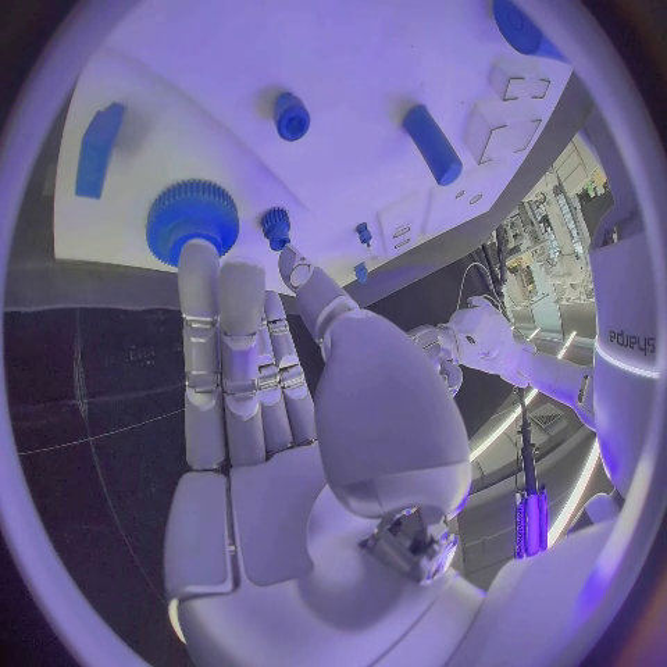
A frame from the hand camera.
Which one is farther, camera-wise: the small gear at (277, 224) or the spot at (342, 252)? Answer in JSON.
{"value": "spot at (342, 252)"}
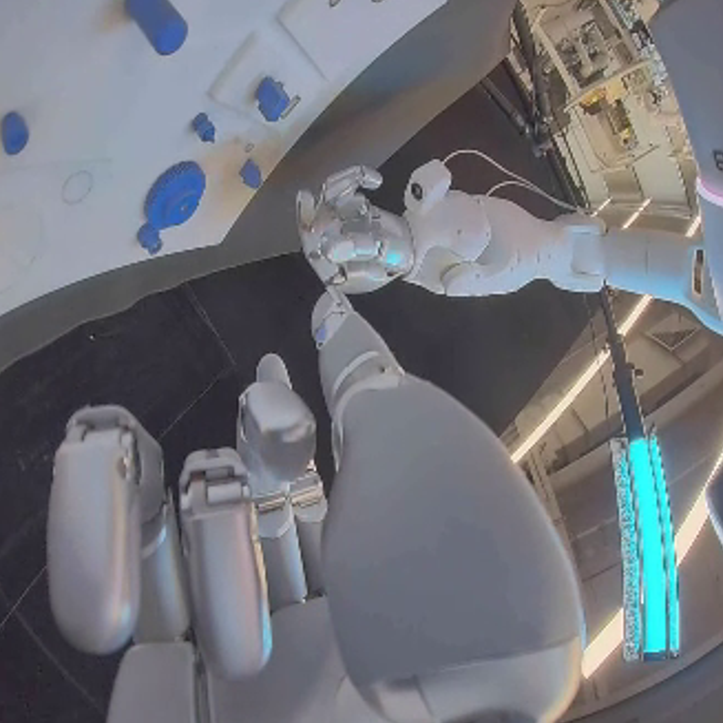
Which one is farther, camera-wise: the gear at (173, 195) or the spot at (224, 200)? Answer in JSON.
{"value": "spot at (224, 200)"}
